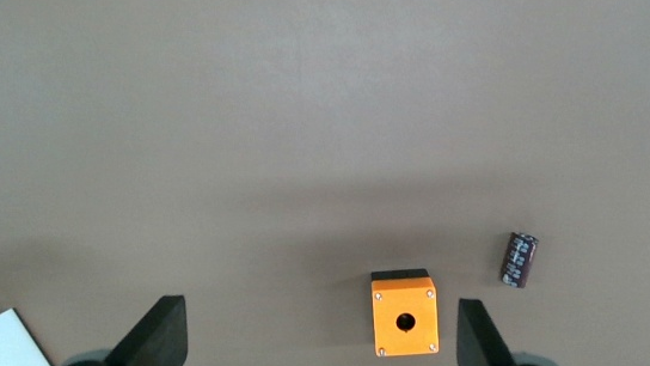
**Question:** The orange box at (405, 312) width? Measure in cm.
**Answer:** Just about 7 cm.

